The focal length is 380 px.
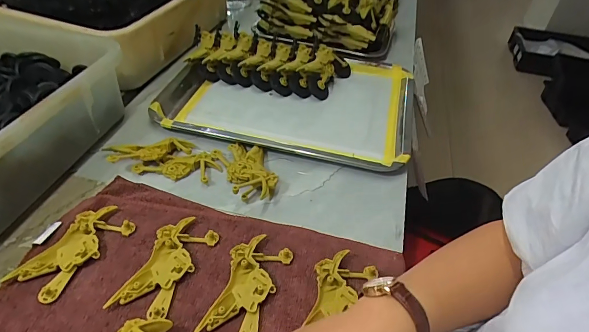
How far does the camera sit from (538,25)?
2.195 meters

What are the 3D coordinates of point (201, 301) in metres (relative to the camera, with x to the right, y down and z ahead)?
(-0.081, 0.118, 0.330)

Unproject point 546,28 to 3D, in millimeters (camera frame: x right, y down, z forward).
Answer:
(1465, -800, 2198)

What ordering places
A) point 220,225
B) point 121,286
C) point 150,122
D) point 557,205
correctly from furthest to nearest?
point 150,122, point 220,225, point 121,286, point 557,205

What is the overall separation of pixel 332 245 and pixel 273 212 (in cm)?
7.5

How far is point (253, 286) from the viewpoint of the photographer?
1.102 feet

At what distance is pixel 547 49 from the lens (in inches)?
84.01

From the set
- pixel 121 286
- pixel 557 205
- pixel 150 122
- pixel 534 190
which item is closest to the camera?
pixel 557 205

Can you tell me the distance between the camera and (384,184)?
456 millimetres

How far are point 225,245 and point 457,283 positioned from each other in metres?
0.210

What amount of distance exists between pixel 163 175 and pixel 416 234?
53.6cm

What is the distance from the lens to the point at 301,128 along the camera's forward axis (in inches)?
20.67

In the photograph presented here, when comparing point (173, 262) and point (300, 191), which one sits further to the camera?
point (300, 191)

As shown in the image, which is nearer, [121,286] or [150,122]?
[121,286]

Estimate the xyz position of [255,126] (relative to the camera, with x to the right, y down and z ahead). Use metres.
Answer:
(-0.053, -0.054, 0.519)

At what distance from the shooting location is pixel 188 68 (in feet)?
1.845

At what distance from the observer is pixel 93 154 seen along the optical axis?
1.520 feet

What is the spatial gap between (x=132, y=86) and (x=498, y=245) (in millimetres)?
501

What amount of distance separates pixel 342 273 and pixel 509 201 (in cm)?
15.6

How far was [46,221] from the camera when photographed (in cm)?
38.5

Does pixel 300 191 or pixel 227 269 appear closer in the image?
pixel 227 269

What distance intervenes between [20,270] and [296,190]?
27.2 cm

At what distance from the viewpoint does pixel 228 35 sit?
0.594 m
